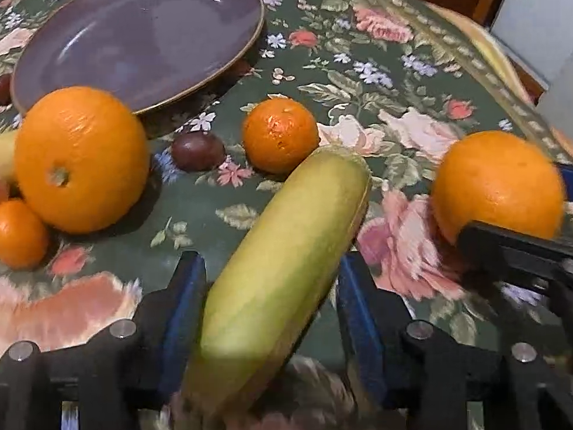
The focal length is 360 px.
(1) I'm about to grab the long yellow-green fruit near (263, 298). How wide is it? (Unit: cm) Number only.
Solution: 3
(2) Of the dark purple plate and the long yellow-green fruit near (263, 298), which has the smaller depth?
Solution: long yellow-green fruit
(3) Estimate the real-world distance between the dark purple plate near (149, 35) and the long yellow-green fruit near (263, 298). (Unit: cm) Number only.
Solution: 22
